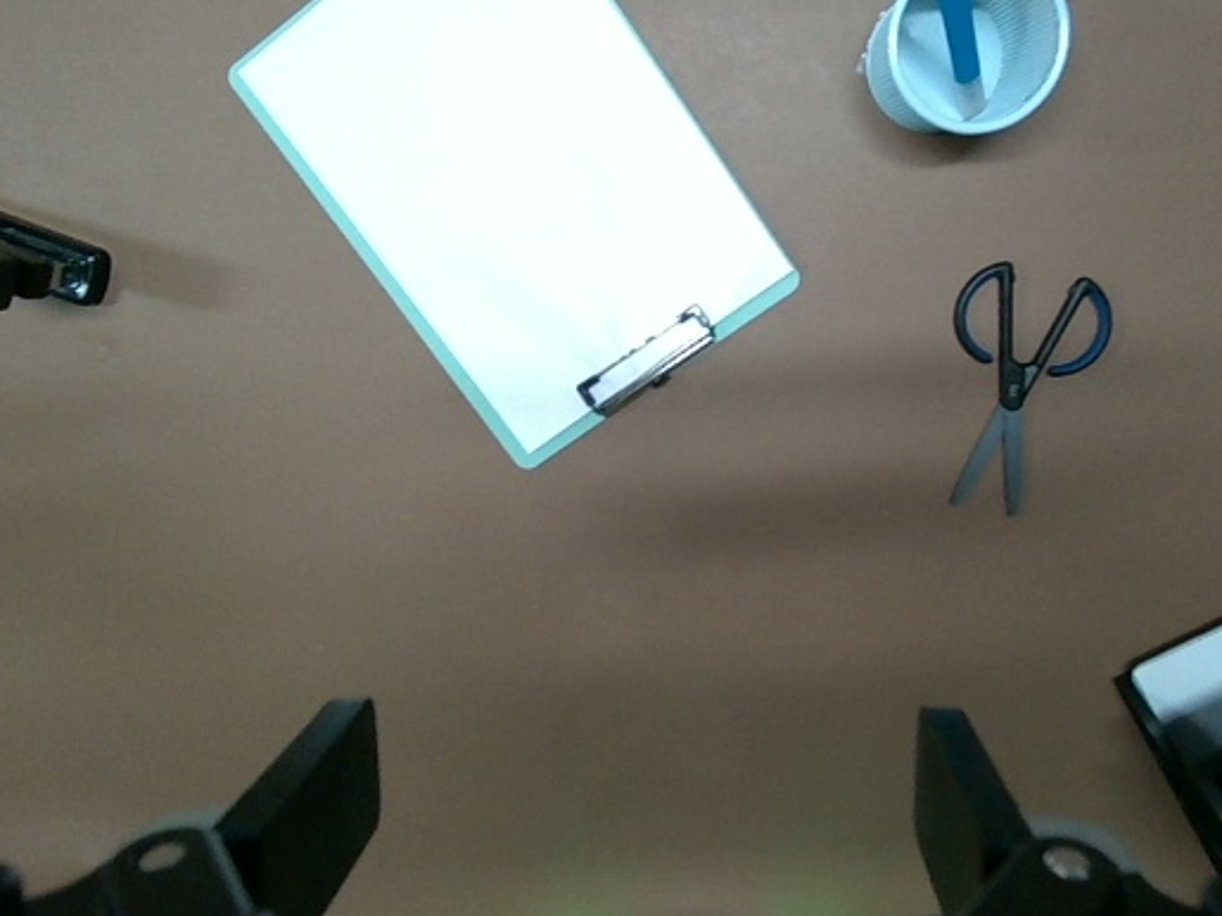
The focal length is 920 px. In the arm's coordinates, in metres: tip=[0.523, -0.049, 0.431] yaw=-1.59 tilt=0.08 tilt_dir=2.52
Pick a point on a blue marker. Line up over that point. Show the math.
Blue marker: at (964, 20)
Where the gripper would land: (723, 364)
Offset right in the image ≈ 0.128 m
Offset up in the image ≈ 0.191 m
Image right, in the arm's axes = (cos(yaw), sin(yaw)) = (cos(-1.59), sin(-1.59)) = (-0.019, -1.000)
Image up, in the arm's axes = (-sin(yaw), cos(yaw)) = (1.000, -0.019)
Move = offset right × image right + offset up × image up = 0.128 × (-0.019, -1.000) + 0.191 × (1.000, -0.019) = (0.189, -0.132) m
Goal = tip + move = (0.523, -0.049) + (0.189, -0.132) = (0.712, -0.181) m
Length of the move = √(0.189² + (-0.132)²) = 0.231 m
Lined up already (within 0.02 m)? 0.231 ≥ 0.02, so no
